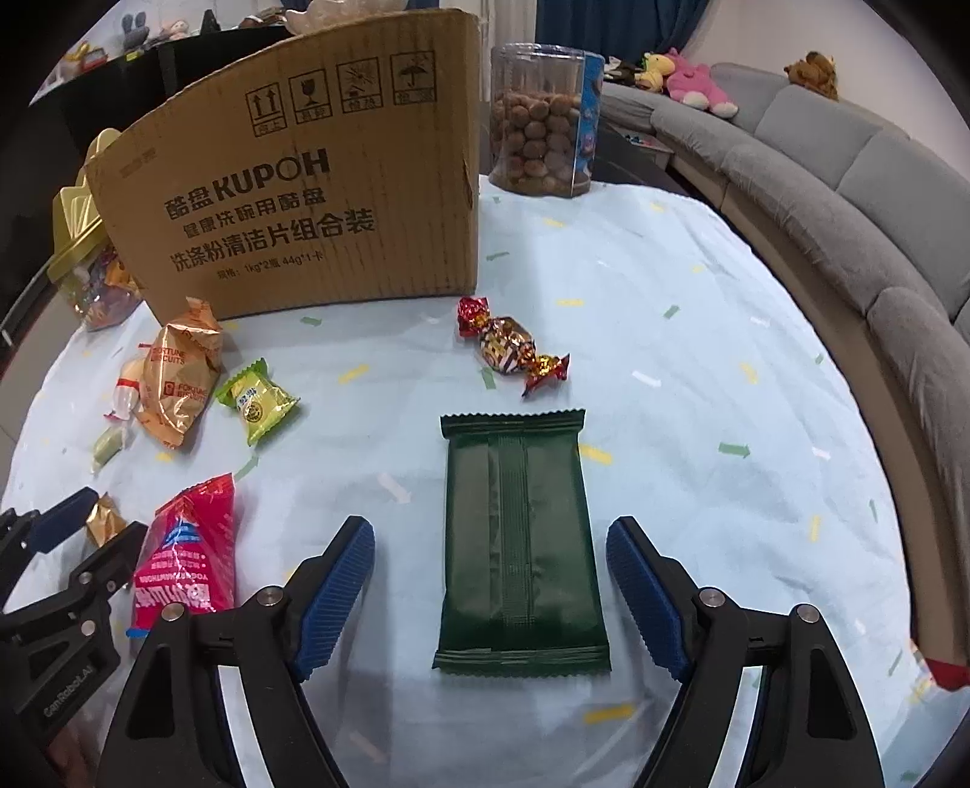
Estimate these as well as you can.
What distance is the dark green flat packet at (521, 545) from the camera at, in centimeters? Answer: 11.3
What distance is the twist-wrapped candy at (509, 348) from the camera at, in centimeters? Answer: 15.7
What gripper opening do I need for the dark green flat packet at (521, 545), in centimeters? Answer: 4.8
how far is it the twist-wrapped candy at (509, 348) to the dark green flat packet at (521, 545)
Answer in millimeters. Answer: 82
